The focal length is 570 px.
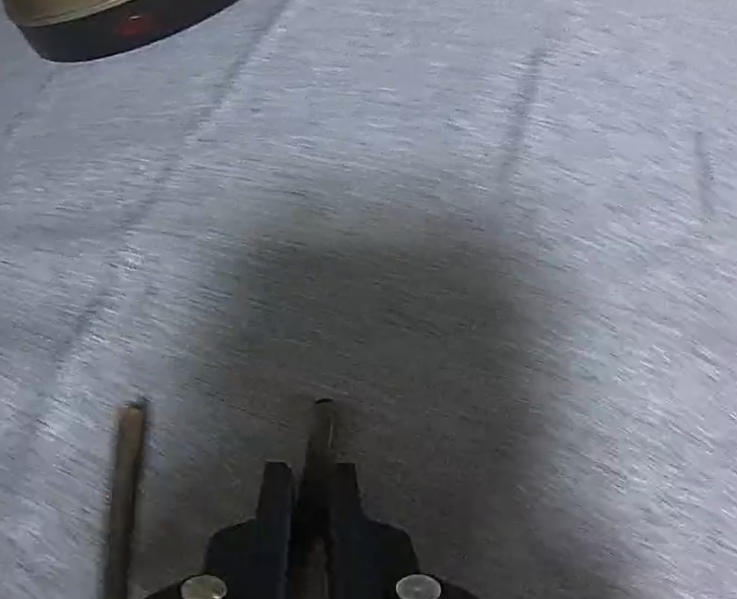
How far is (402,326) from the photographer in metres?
0.144

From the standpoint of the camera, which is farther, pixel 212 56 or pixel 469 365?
pixel 212 56

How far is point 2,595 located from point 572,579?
0.468 ft

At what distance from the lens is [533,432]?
5.00 inches

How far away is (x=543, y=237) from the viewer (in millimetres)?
155

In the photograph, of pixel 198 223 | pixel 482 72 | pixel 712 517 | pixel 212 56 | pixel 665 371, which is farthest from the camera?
pixel 212 56

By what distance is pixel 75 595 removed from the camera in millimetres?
112

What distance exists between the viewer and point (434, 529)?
118 mm

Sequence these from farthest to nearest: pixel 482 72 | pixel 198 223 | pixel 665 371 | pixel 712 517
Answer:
pixel 482 72 → pixel 198 223 → pixel 665 371 → pixel 712 517

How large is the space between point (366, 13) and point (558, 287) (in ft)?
0.490

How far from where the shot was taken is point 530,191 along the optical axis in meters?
0.163

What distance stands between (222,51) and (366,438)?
0.572 ft

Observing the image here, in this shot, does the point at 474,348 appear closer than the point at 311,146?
Yes

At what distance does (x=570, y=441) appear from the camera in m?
0.125

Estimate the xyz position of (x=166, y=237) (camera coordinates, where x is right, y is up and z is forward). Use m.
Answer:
(-0.062, 0.020, 0.167)

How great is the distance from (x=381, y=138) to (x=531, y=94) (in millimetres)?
57

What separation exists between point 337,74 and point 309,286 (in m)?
0.093

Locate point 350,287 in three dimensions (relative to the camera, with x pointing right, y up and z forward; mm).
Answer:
(-5, 3, 152)

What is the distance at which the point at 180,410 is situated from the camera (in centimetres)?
13.7

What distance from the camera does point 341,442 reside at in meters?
0.130

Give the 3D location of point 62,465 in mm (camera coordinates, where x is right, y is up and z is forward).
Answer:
(-81, -44, 131)

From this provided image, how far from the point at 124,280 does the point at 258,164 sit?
57 mm
